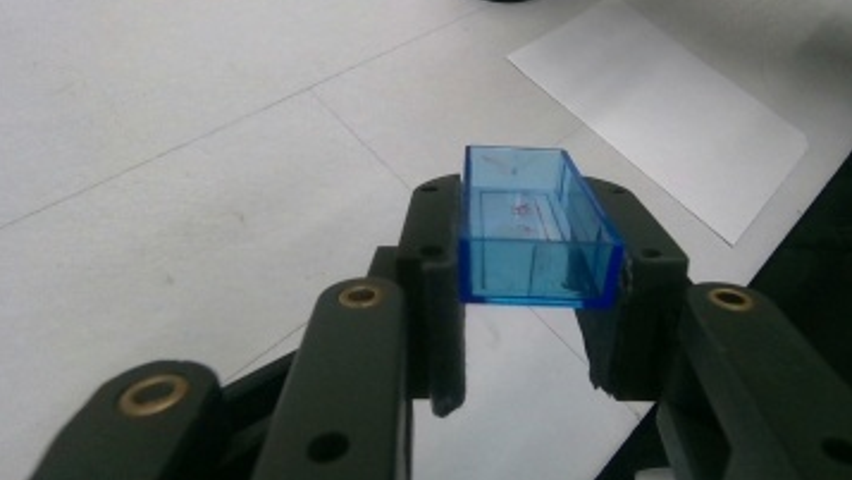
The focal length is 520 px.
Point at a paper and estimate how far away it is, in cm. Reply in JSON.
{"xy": [676, 118], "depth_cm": 27.8}
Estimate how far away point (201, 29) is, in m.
0.237
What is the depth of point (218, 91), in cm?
22.2
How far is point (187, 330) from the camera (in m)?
0.172
